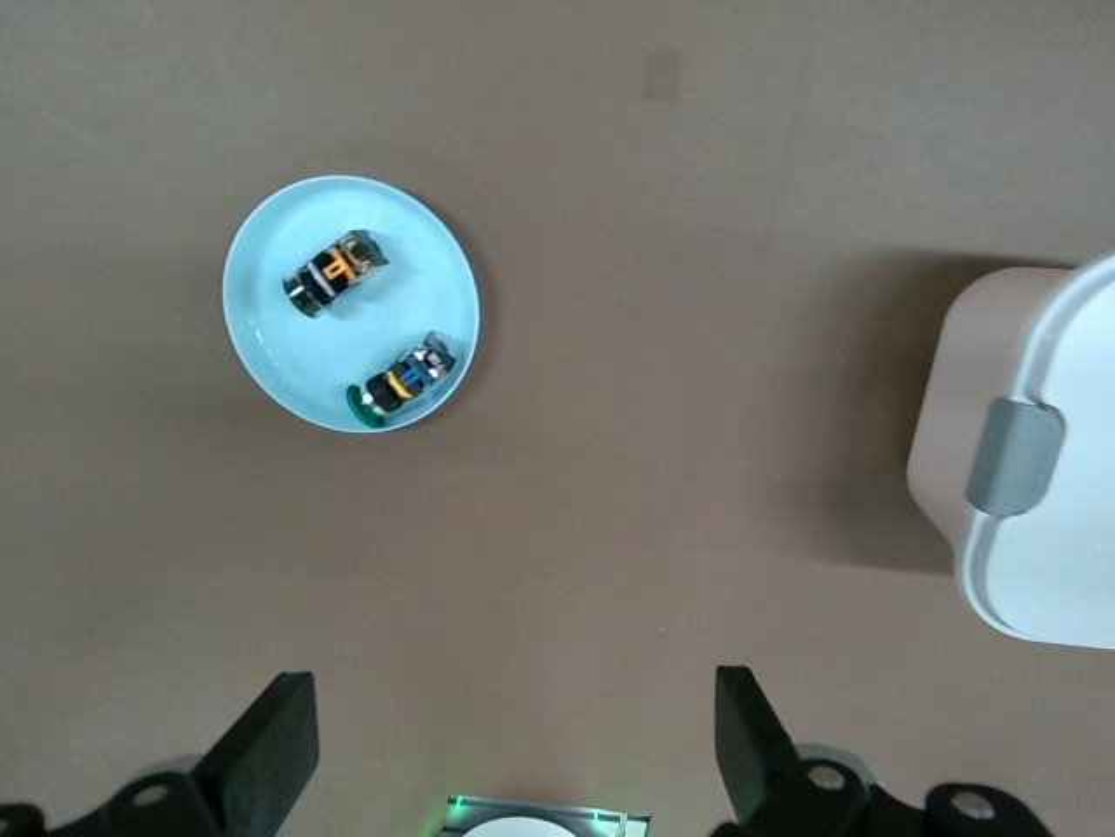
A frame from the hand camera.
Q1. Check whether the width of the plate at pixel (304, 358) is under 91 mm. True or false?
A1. False

